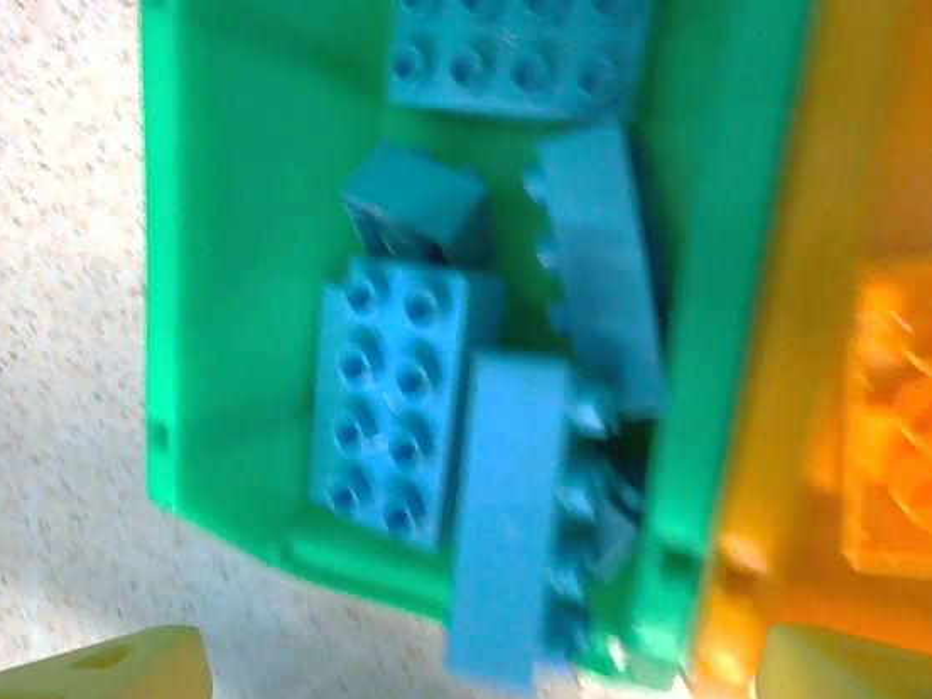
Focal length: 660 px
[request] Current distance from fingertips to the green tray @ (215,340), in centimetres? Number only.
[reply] 9.9
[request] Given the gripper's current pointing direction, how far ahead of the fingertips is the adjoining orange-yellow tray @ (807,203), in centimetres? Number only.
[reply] 2.4
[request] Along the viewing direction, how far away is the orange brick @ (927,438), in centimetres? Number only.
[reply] 13.5
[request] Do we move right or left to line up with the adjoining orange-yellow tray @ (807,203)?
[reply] right
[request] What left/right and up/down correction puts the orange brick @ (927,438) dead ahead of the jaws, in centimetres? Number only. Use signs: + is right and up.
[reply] (9.3, 0.8)
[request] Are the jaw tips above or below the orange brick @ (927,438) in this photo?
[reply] below
